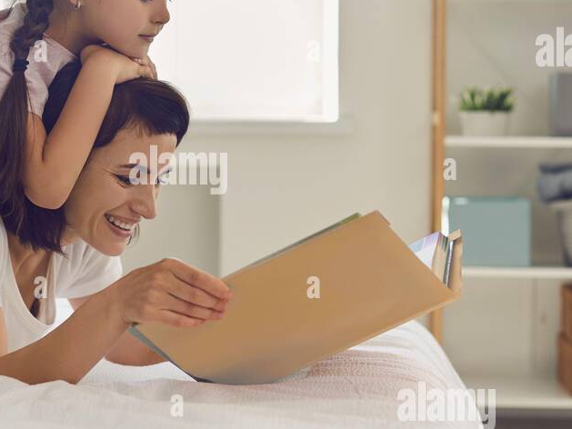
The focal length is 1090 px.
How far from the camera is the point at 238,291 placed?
1017 millimetres

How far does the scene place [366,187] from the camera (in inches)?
116

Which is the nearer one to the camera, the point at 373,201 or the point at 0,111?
the point at 0,111

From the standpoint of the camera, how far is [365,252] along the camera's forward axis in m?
0.99

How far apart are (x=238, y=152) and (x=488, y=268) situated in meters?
0.71

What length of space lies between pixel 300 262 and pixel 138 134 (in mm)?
315

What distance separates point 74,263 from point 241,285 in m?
0.44

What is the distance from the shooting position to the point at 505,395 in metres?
2.77

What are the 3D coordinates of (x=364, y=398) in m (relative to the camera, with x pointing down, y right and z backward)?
(0.17, 0.07, -1.00)

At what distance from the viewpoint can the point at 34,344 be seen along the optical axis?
3.54ft

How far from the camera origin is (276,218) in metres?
2.91

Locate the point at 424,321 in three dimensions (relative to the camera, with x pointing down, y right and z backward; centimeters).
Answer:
(28, 37, -295)

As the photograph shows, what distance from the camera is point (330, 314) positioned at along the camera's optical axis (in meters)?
1.03

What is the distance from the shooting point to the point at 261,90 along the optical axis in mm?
3023

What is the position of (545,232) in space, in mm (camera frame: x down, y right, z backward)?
(47, 687, -2989)

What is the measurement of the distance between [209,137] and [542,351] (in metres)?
1.07

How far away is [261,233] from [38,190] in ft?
5.74

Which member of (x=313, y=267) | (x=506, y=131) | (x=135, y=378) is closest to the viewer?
(x=313, y=267)

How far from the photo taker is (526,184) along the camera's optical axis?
9.86 feet

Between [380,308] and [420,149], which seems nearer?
[380,308]

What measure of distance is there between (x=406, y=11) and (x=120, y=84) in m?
1.78

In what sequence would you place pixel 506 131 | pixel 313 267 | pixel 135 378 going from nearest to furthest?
pixel 313 267 < pixel 135 378 < pixel 506 131

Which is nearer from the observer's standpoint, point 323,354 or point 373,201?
point 323,354
